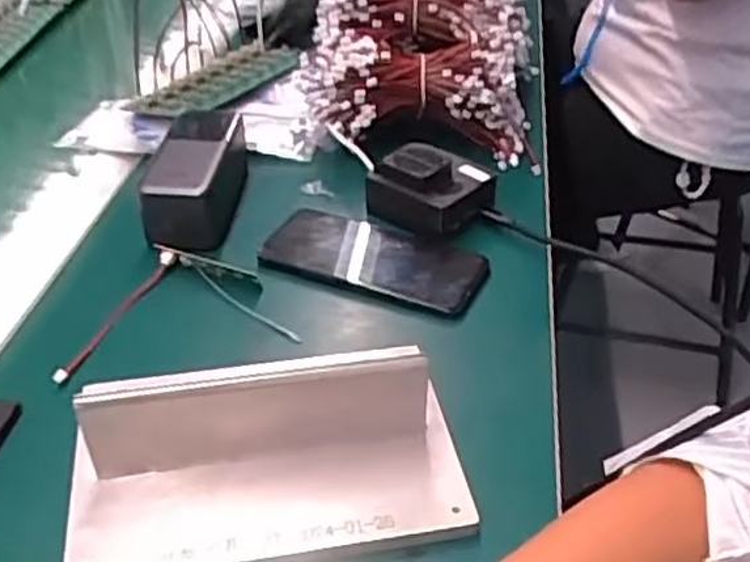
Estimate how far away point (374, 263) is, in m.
0.59
